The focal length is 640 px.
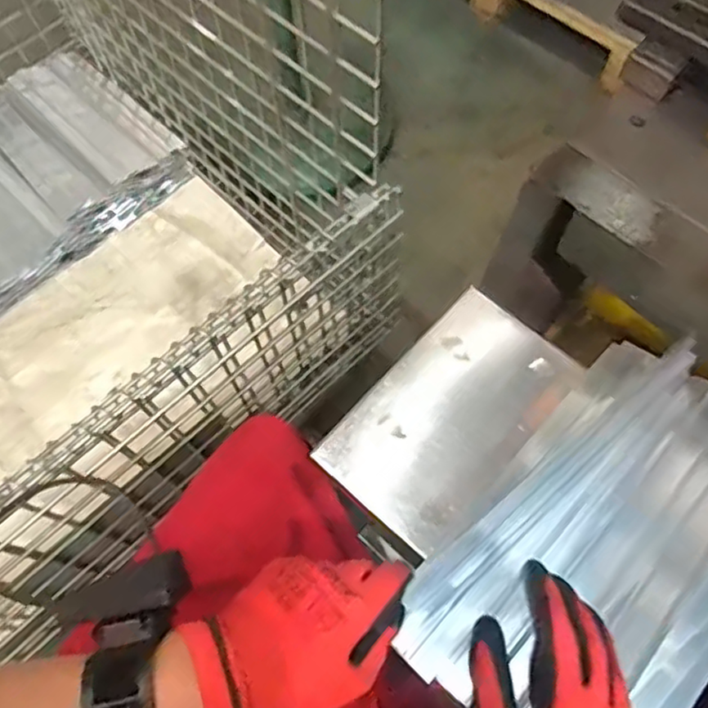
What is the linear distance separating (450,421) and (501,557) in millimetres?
123

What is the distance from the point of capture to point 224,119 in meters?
0.913

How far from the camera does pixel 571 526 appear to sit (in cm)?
50.7

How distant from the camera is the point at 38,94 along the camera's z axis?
117.9cm

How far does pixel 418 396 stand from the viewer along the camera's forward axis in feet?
1.880

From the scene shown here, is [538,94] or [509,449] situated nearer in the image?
[509,449]

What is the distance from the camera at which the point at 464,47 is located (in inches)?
53.67

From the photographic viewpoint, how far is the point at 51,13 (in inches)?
42.97

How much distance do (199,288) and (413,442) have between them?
24.38 inches

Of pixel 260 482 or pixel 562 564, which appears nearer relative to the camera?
pixel 562 564

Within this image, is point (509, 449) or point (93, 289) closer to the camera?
point (509, 449)

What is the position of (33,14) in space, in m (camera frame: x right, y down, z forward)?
(-0.541, -0.572, 1.072)

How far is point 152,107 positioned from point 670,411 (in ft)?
3.183

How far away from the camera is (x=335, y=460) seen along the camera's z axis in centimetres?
55.9

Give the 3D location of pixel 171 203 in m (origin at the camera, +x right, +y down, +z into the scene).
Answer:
(-0.331, -0.273, 1.154)

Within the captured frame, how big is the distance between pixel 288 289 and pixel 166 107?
0.524m

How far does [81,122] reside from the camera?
122.5 cm

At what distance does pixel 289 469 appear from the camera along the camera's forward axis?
0.582 m

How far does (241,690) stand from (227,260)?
87.2 cm

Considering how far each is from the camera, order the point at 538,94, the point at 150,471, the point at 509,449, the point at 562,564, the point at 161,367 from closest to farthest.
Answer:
the point at 562,564 → the point at 509,449 → the point at 161,367 → the point at 150,471 → the point at 538,94

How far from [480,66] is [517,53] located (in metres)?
0.080

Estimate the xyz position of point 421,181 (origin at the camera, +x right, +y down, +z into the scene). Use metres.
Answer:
(0.144, -0.367, 1.359)

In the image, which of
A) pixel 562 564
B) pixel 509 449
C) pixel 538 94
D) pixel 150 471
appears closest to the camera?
pixel 562 564
